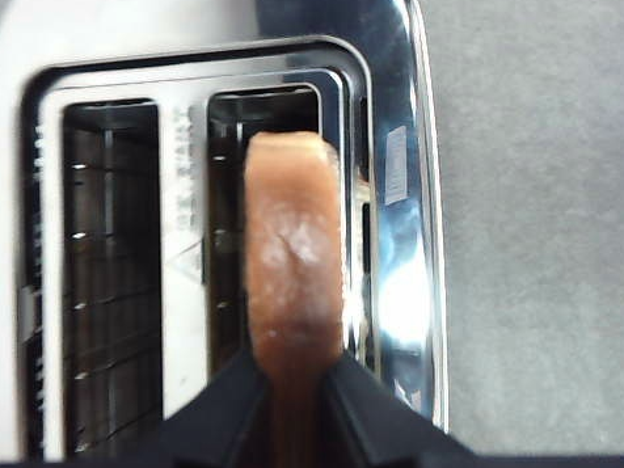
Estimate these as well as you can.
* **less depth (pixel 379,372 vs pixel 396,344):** Pixel 379,372
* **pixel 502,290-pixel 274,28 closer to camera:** Pixel 274,28
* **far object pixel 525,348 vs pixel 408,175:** Pixel 525,348
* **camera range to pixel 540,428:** 34cm
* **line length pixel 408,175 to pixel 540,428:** 23cm
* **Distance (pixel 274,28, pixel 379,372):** 12cm
